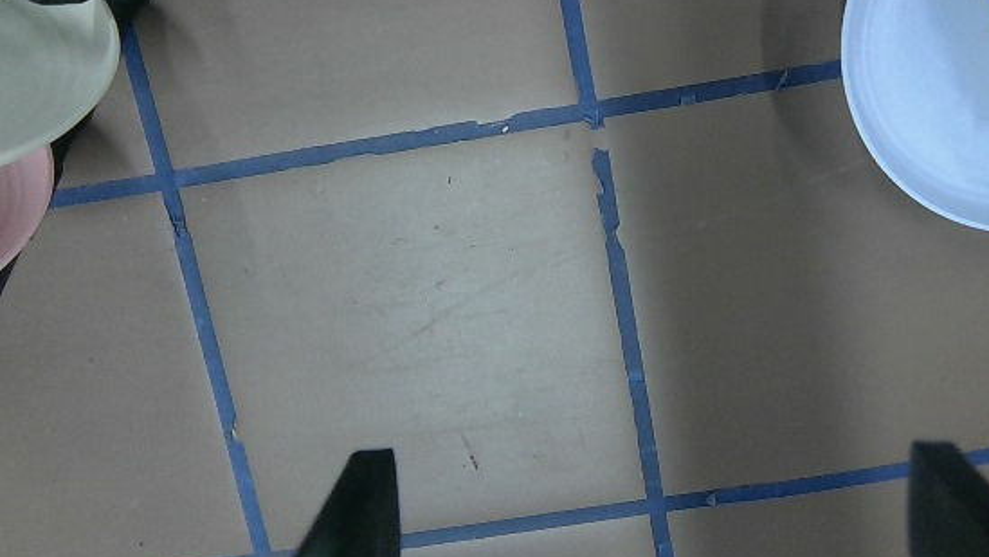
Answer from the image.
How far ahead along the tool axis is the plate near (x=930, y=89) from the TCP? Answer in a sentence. It's 29.5 centimeters.
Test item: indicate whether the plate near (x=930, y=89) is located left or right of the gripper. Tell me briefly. Right, as far as I can tell.
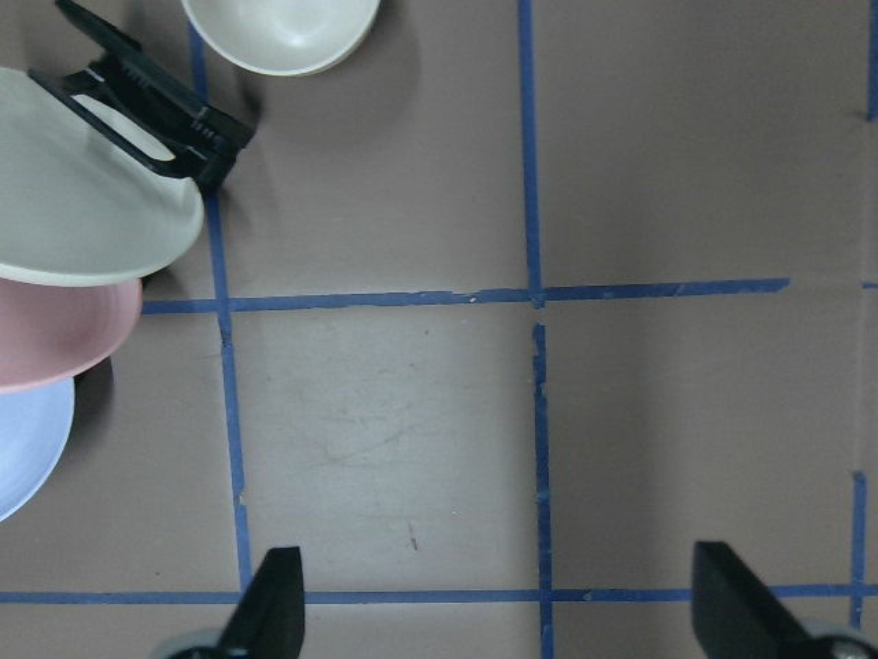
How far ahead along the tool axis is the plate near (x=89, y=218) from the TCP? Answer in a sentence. It's 25.1 centimeters.
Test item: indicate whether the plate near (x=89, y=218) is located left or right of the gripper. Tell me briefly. Left, as far as I can tell.
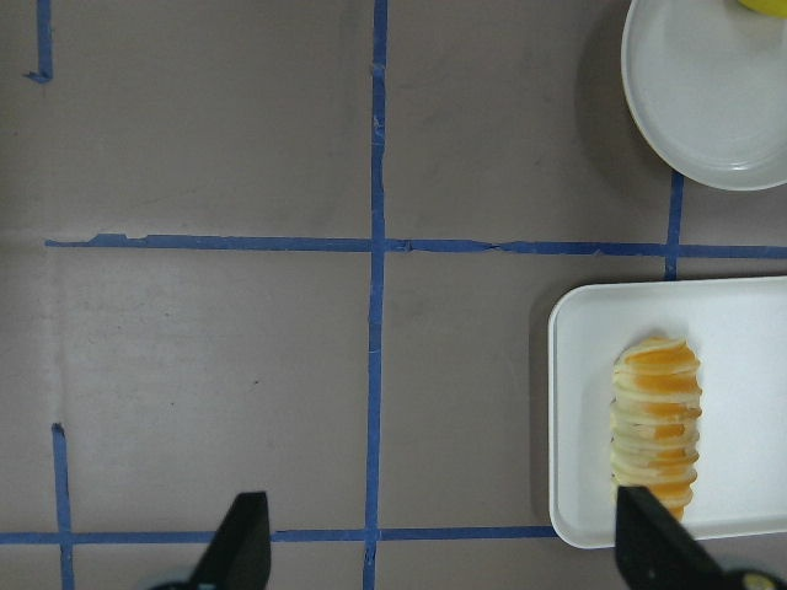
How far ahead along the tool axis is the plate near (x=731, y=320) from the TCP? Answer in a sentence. It's 31.2 centimeters.
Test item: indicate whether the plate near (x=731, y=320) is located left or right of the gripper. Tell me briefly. Right, as far as I can tell.
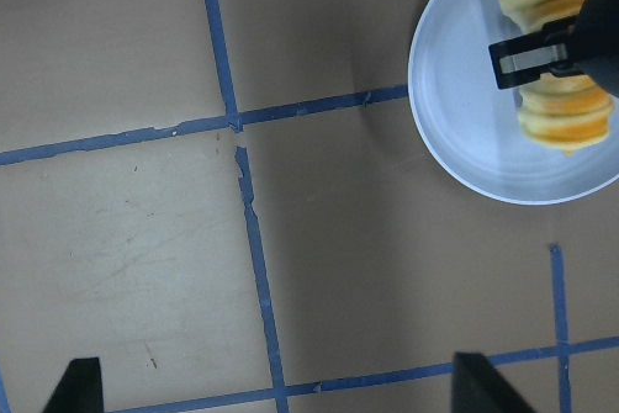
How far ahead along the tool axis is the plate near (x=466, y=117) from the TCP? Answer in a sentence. It's 28.9 centimeters.
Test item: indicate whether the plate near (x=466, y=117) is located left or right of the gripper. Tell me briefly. Right, as far as I can tell.
